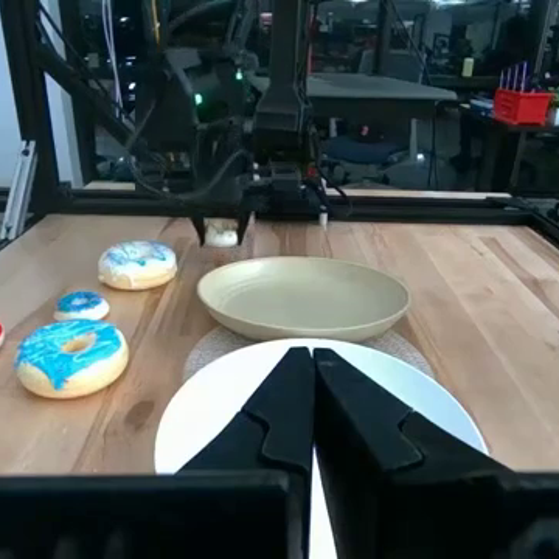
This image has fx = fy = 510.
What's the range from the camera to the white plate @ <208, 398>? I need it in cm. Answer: ~33.5 cm
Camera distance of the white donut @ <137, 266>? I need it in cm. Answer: ~53.0 cm
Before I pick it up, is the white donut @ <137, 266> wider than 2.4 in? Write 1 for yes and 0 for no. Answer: 1
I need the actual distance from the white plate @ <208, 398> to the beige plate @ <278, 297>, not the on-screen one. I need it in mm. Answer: ~188 mm
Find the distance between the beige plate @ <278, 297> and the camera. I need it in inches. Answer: ~19.9 in
